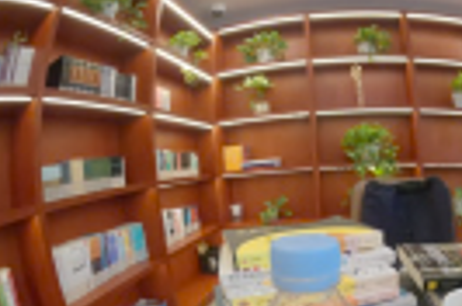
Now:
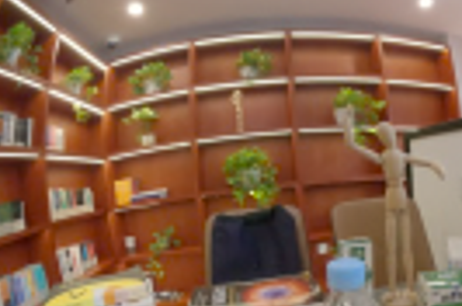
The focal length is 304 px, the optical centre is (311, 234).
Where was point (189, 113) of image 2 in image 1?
[306, 84]
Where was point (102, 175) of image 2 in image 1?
[209, 140]
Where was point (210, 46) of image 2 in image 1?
[325, 21]
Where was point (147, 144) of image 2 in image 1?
[261, 112]
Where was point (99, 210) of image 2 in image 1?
[204, 175]
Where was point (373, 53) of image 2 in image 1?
out of view
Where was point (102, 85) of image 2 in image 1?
[210, 51]
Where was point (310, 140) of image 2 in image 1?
[429, 121]
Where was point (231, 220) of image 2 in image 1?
[383, 188]
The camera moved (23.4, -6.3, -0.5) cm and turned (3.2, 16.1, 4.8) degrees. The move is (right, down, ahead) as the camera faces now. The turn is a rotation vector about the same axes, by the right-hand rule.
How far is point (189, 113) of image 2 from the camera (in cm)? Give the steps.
Match in image 1: (306, 84)
Lens distortion: too large to triangulate
Depth ≈ 224.4 cm
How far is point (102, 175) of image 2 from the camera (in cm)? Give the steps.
Match in image 1: (209, 140)
Lens distortion: too large to triangulate
Depth ≈ 215.8 cm
